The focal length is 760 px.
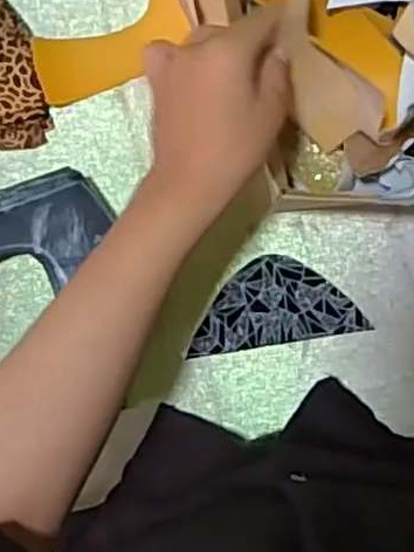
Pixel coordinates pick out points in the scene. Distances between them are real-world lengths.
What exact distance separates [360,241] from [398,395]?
12.3cm

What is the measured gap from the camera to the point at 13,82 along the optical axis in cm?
56.5

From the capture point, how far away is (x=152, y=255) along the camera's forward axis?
39.2cm

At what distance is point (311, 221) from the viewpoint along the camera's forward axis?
23.05 inches

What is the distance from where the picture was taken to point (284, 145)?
53.7 cm

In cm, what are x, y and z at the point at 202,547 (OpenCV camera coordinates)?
(-0.1, 11.2, 31.6)

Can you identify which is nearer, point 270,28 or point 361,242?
point 270,28

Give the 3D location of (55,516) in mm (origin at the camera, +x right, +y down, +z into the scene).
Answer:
(-75, 119, 388)

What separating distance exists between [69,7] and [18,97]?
88 mm

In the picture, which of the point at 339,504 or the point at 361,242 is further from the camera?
the point at 361,242

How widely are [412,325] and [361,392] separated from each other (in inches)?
2.59

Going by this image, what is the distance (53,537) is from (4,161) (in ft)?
1.001

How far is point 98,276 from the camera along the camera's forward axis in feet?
1.271

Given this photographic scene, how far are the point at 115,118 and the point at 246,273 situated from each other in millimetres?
155

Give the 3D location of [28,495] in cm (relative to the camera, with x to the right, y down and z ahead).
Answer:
(-8.4, 10.4, 37.2)

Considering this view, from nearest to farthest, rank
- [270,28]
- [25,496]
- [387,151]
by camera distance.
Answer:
1. [25,496]
2. [270,28]
3. [387,151]

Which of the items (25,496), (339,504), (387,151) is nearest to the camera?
(339,504)

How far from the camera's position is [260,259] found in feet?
1.910

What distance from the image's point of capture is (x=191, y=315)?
584mm

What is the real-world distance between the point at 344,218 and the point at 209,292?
0.395 feet

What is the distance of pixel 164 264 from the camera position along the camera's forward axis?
0.394 m

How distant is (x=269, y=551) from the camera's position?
0.977 ft
